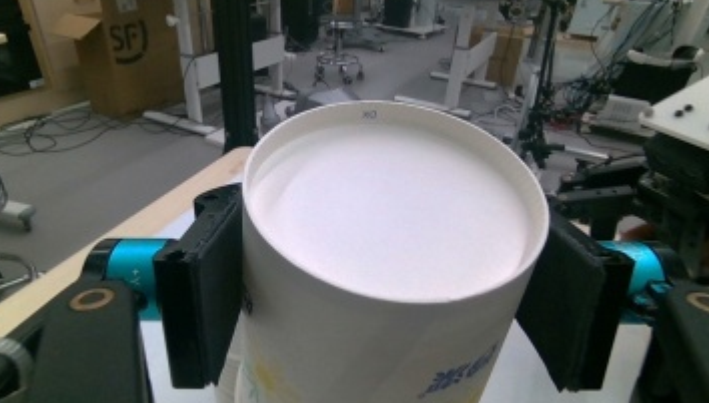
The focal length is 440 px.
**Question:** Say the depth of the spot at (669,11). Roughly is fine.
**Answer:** Around 100 inches.

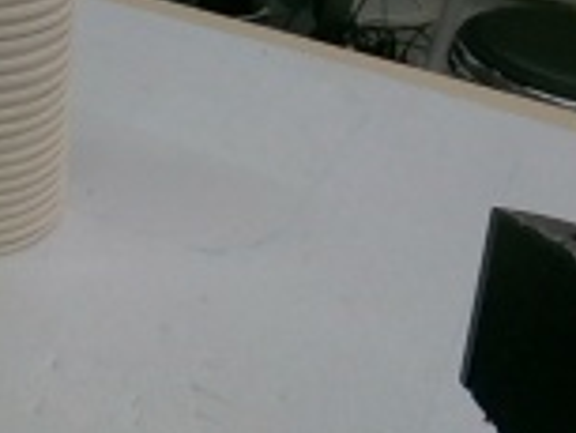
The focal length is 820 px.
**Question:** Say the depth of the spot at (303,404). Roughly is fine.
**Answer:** Around 10 inches.

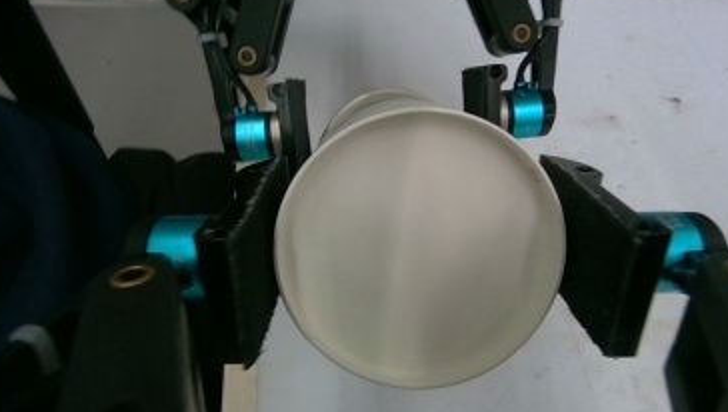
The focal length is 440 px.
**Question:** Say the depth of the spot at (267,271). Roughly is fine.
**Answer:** Around 3 inches.

